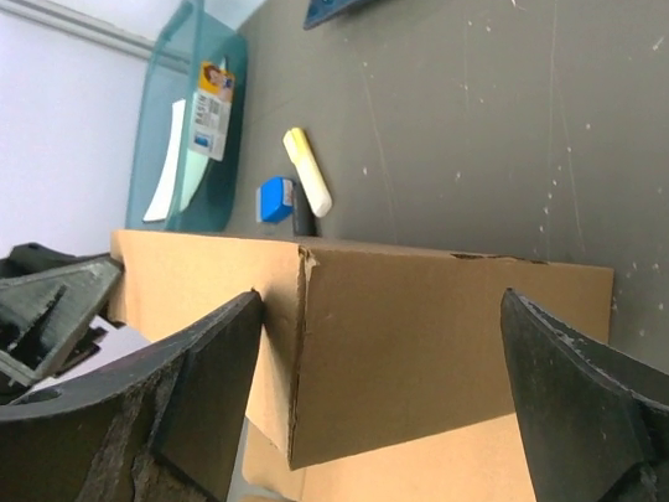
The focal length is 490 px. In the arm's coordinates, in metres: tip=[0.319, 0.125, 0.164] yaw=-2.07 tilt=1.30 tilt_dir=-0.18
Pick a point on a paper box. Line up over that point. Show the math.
Paper box: pixel (380, 355)
Spot straight below the gripper: (384, 301)
Gap right in the image ≈ -0.003 m
Gap up in the image ≈ -0.016 m
Image right, in the arm's axes = (cos(yaw), sin(yaw)) = (cos(-2.07), sin(-2.07)) = (-0.479, -0.878)
Image up, in the arm's axes = (-sin(yaw), cos(yaw)) = (0.878, -0.479)
Move = gap right × image right + gap up × image up = -0.003 × (-0.479, -0.878) + (-0.016) × (0.878, -0.479) = (-0.013, 0.010) m
Goal = tip + move = (0.319, 0.125) + (-0.013, 0.010) = (0.306, 0.135) m
Length of the move = √((-0.013)² + 0.010²) = 0.016 m
Lined up before moving (within 0.02 m)? 0.016 < 0.02, so yes
